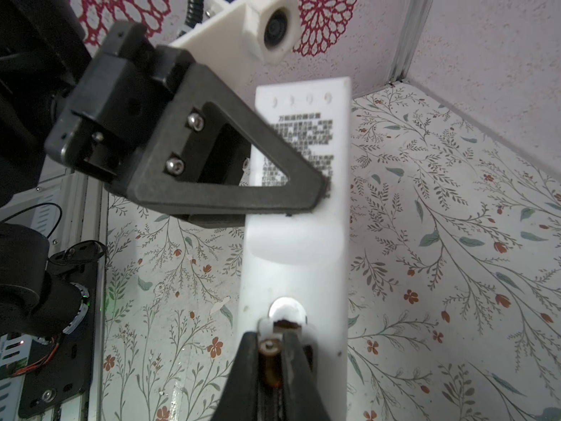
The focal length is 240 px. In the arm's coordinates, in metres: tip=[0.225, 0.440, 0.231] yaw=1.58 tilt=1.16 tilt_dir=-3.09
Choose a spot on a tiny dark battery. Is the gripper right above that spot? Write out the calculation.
Tiny dark battery: pixel (268, 346)
Spot straight below the gripper: (267, 345)
Gap right in the picture ~ 0.001 m
Gap up in the picture ~ -0.003 m
Picture right, in the arm's axes = (cos(yaw), sin(yaw)) = (cos(1.58), sin(1.58)) = (-0.009, 1.000)
Picture up, in the arm's axes = (-sin(yaw), cos(yaw)) = (-1.000, -0.009)
Move = gap right * picture right + gap up * picture up = 0.001 * (-0.009, 1.000) + (-0.003) * (-1.000, -0.009) = (0.003, 0.001) m
Target = tip + move = (0.225, 0.440) + (0.003, 0.001) = (0.228, 0.441) m
Distance to move = sqrt(0.003**2 + 0.001**2) = 0.003 m
Lined up (within 0.02 m)? 0.003 < 0.02, so yes
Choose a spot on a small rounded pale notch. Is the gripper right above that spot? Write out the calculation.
Small rounded pale notch: pixel (283, 307)
Spot straight below the gripper: (267, 345)
Gap right in the picture ~ 0.006 m
Gap up in the picture ~ 0.012 m
Picture right, in the arm's axes = (cos(yaw), sin(yaw)) = (cos(1.58), sin(1.58)) = (-0.009, 1.000)
Picture up, in the arm's axes = (-sin(yaw), cos(yaw)) = (-1.000, -0.009)
Move = gap right * picture right + gap up * picture up = 0.006 * (-0.009, 1.000) + 0.012 * (-1.000, -0.009) = (-0.012, 0.006) m
Target = tip + move = (0.225, 0.440) + (-0.012, 0.006) = (0.213, 0.446) m
Distance to move = sqrt((-0.012)**2 + 0.006**2) = 0.013 m
Lined up (within 0.02 m)? 0.013 < 0.02, so yes
